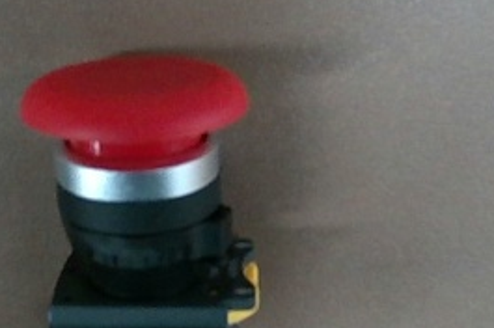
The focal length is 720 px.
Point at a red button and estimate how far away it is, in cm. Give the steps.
Pixel: (129, 112)
Edges: (21, 111), (245, 111)
Size in pixels = 245 - 21 = 224 px
Actual size ≈ 4.0 cm
Distance = focal length × actual size / size in pixels = 720 × 4.0 / 224 = 12.9 cm
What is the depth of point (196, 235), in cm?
13.0
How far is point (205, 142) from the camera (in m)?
0.128
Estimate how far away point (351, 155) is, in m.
0.146
